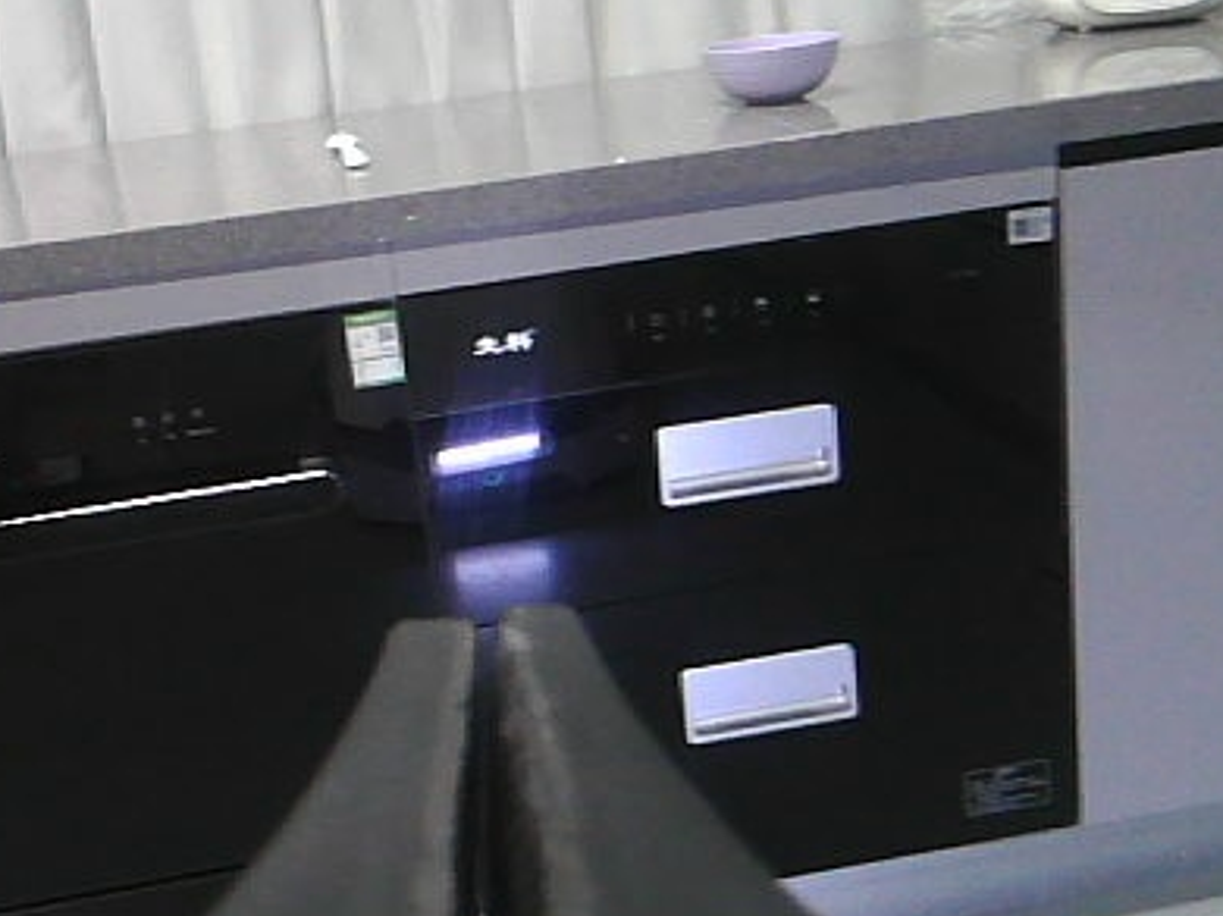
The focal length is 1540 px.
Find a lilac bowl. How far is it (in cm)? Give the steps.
Position in the image: (782, 64)
Edges: (707, 67), (832, 67)
Span in pixels = 832 - 707 = 125 px
Actual span ≈ 11.8 cm
Distance from the camera = focal length · actual span / span in pixels = 1540 · 11.8 / 125 = 145.4 cm
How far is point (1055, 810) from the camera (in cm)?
152.0
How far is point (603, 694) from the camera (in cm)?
10.1
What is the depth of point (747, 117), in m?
1.434
